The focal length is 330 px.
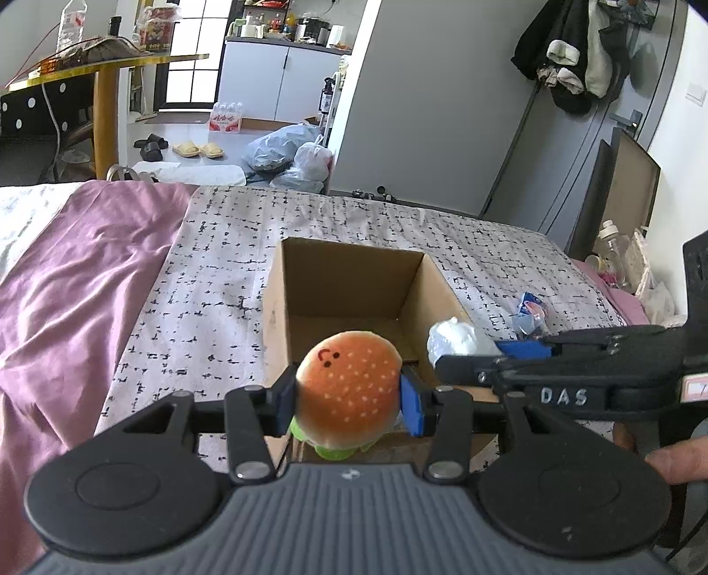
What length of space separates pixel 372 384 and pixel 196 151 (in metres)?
2.050

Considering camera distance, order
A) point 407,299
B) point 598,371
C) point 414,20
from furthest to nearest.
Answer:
point 414,20 → point 407,299 → point 598,371

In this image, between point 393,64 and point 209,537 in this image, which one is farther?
point 393,64

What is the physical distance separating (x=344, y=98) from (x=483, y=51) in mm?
729

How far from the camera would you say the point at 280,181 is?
1.540m

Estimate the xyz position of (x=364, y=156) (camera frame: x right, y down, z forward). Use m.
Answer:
(0.070, -0.672, 1.488)

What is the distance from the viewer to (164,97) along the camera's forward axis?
2.268m

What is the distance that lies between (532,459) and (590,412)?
7.1 cm

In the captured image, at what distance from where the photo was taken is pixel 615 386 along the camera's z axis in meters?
0.093

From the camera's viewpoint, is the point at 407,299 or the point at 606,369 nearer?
the point at 606,369

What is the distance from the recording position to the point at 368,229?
562mm

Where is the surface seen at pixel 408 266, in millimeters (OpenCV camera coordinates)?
(61, -32, 345)

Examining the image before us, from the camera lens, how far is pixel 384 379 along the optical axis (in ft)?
0.440

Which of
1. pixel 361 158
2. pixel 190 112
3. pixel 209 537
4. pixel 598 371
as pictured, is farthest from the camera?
pixel 190 112

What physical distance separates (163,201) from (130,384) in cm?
35.3

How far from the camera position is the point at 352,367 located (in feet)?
0.443

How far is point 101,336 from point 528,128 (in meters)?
1.891

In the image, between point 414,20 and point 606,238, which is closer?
point 606,238

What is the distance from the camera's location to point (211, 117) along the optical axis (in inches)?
78.95

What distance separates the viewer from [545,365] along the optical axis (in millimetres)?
127

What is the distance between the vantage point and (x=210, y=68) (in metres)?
2.200

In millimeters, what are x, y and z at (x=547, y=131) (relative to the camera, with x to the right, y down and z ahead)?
(980, -821, 1275)

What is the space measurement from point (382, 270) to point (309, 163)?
131.8 centimetres
